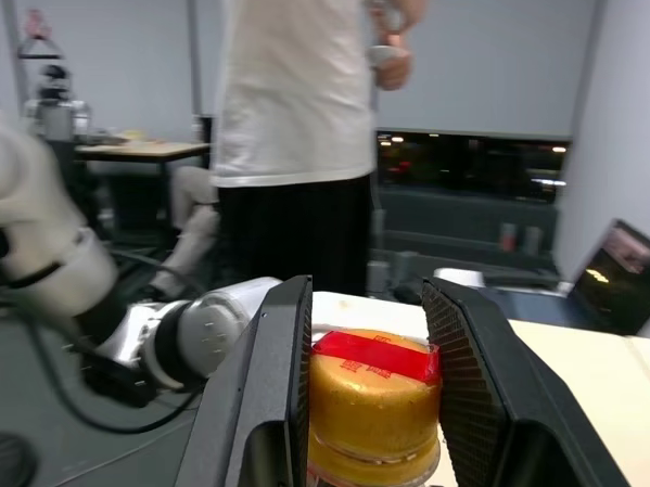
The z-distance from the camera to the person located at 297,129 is 85cm.
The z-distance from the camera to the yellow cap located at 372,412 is 8cm.
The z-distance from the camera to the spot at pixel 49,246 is 27cm.
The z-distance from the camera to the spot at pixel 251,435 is 6cm.
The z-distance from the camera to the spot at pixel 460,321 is 8cm.
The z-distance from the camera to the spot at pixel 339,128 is 87cm.
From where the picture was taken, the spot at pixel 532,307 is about 99cm away.
